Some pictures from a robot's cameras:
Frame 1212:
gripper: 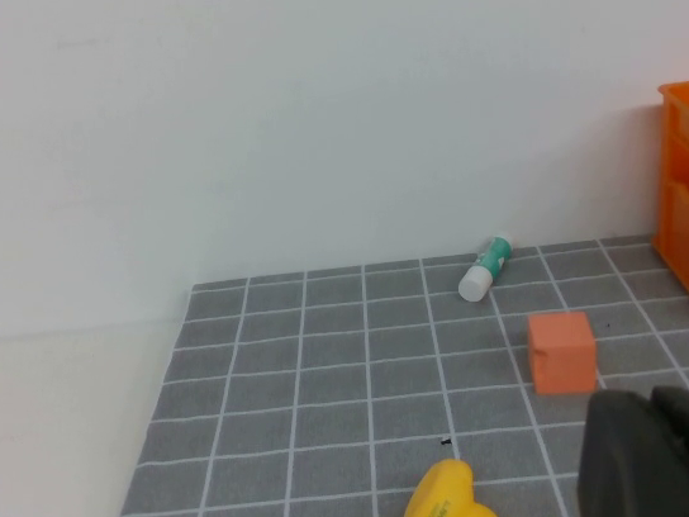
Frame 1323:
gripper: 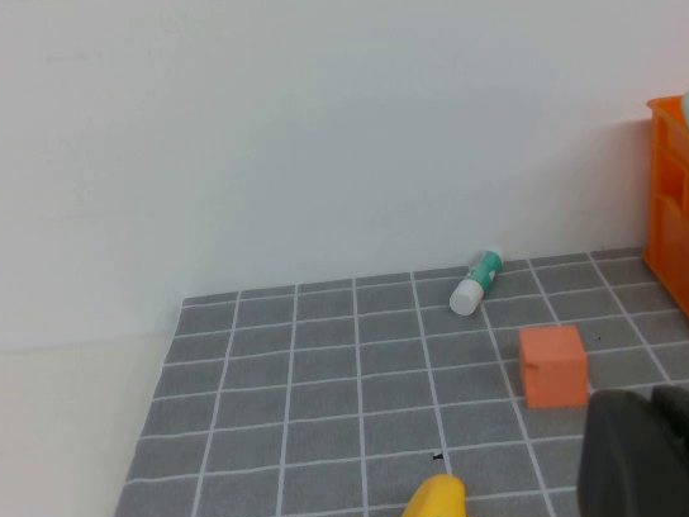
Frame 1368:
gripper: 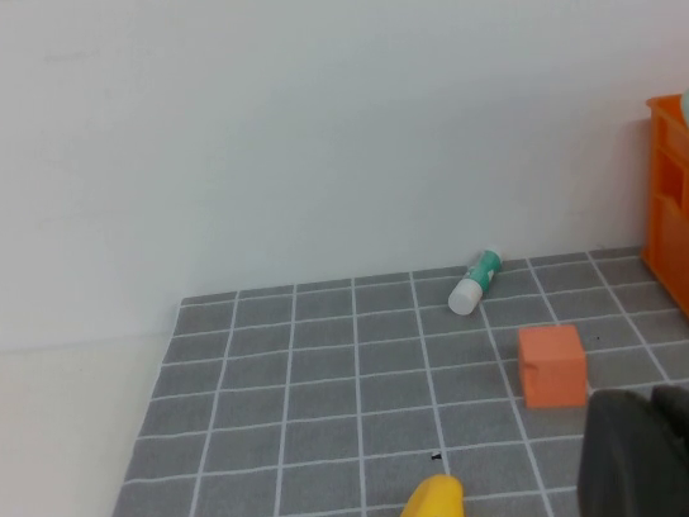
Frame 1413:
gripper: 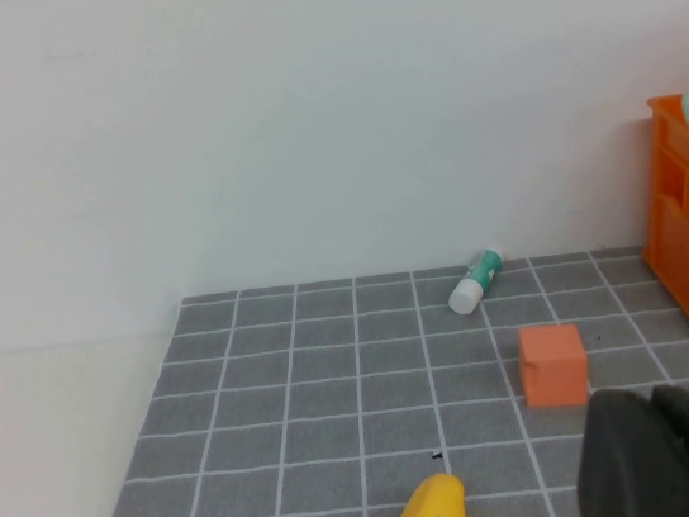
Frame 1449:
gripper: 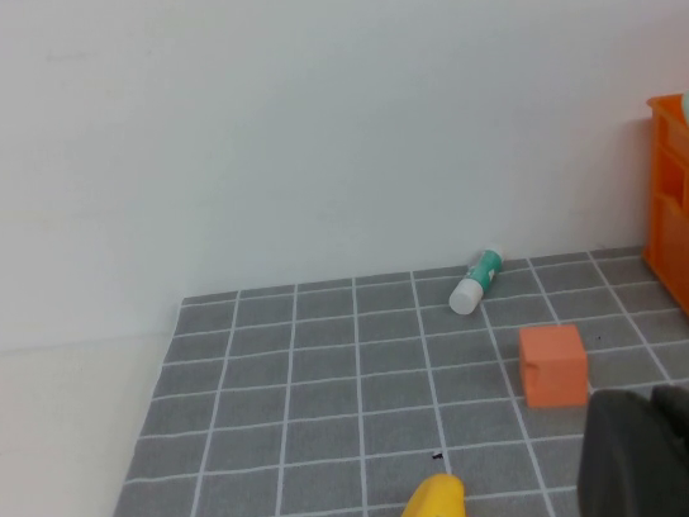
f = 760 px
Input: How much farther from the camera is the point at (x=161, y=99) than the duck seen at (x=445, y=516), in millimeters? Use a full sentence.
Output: The distance from the camera to the point at (x=161, y=99) exceeds that to the duck seen at (x=445, y=516) by 223 mm.
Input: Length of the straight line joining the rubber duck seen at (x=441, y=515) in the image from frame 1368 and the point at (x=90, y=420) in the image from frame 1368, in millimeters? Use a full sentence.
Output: As the crow flies, the rubber duck seen at (x=441, y=515) in the image from frame 1368 to the point at (x=90, y=420) in the image from frame 1368 is 311 mm.
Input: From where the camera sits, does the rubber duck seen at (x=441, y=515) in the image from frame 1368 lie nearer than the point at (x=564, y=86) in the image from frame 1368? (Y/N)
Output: Y.
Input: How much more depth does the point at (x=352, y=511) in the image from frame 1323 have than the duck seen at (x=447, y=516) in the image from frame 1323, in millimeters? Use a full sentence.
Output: Depth-wise, the point at (x=352, y=511) in the image from frame 1323 exceeds the duck seen at (x=447, y=516) in the image from frame 1323 by 59 mm.
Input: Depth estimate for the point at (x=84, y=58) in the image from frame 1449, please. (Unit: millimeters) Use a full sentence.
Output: The distance from the camera to the point at (x=84, y=58) in the image from frame 1449 comes out to 579 mm.
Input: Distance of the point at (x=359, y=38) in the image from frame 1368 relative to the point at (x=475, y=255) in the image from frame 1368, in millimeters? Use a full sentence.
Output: A string stretched from the point at (x=475, y=255) in the image from frame 1368 to the point at (x=359, y=38) in the image from frame 1368 would measure 208 mm.
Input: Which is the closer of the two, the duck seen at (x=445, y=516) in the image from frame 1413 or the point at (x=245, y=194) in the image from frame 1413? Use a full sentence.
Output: Comparing how far the duck seen at (x=445, y=516) in the image from frame 1413 and the point at (x=245, y=194) in the image from frame 1413 are from the camera, the nearer is the duck seen at (x=445, y=516) in the image from frame 1413.
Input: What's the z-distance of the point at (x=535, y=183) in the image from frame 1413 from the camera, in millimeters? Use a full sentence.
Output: The distance between the lens and the point at (x=535, y=183) in the image from frame 1413 is 624 mm.
